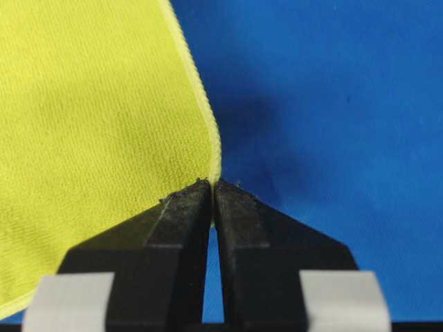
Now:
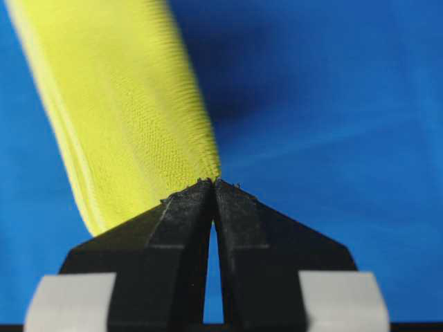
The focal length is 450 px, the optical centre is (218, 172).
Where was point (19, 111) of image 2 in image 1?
out of view
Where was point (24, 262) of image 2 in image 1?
out of view
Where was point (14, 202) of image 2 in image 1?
out of view
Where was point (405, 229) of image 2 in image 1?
out of view
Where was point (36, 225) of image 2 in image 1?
out of view
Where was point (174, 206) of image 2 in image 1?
on the gripper
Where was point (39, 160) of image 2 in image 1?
out of view
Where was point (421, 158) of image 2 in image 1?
hidden
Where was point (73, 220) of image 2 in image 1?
out of view
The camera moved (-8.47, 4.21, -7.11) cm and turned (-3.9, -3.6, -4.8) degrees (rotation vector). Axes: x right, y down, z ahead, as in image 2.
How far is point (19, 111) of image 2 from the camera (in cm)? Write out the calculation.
Match in image 1: out of view, so can't triangulate
Estimated depth ≈ 28.4 cm
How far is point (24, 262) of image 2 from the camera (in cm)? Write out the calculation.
Match in image 1: out of view, so can't triangulate
Estimated depth ≈ 28.3 cm
